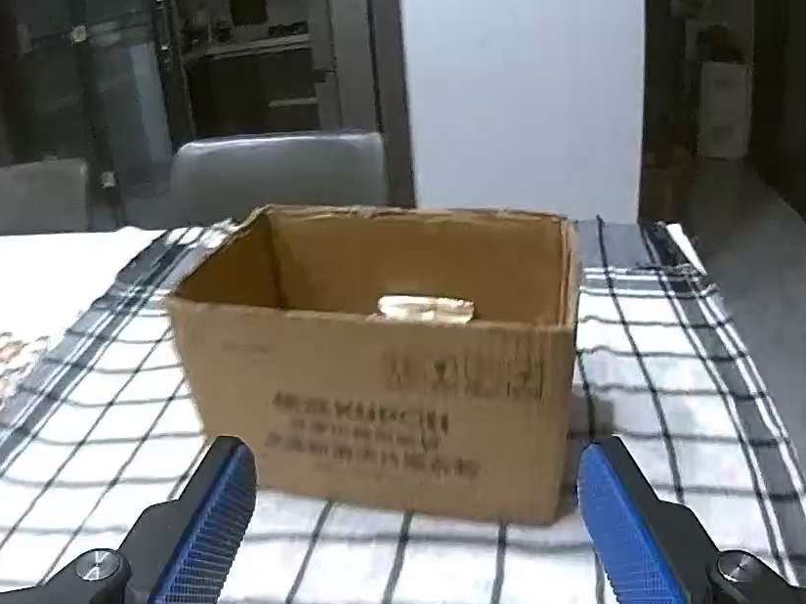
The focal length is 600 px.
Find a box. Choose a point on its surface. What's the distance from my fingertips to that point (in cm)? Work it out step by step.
Where the fingertips would meet: at (422, 448), depth ≈ 12.9 cm
Box: at (357, 405), depth ≈ 32.8 cm
Forward = object depth − fingertip depth = 32.8 − 12.9 = 19.9 cm
Right of the fingertips ≈ -3.4 cm
Down from the fingertips ≈ 3.1 cm
Straight-line distance = √(forward² + right² + down²) = √(19.9² + (-3.4)² + 3.1²) = 20.4 cm
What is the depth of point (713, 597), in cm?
7.5
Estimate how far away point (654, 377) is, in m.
0.472
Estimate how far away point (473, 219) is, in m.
0.417
